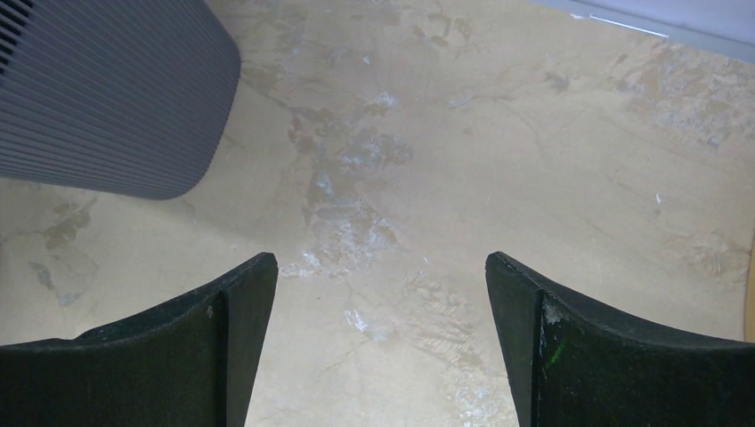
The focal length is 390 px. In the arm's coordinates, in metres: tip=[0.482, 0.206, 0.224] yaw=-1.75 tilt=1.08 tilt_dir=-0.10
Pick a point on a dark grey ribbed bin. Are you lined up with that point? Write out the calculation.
Dark grey ribbed bin: at (118, 68)
Going straight down, the gripper lands at: (415, 276)
Offset right in the picture ≈ -0.189 m
Offset up in the picture ≈ 0.135 m
Picture right, in the arm's axes = (cos(yaw), sin(yaw)) = (cos(-1.75), sin(-1.75)) = (-0.178, -0.984)
Picture up, in the arm's axes = (-sin(yaw), cos(yaw)) = (0.984, -0.178)
Move = offset right · picture right + offset up · picture up = -0.189 · (-0.178, -0.984) + 0.135 · (0.984, -0.178) = (0.166, 0.162) m
Goal = tip + move = (0.482, 0.206) + (0.166, 0.162) = (0.648, 0.368) m
Distance to move = √(0.166² + 0.162²) = 0.232 m
Lined up (within 0.02 m)? 0.232 ≥ 0.02, so no
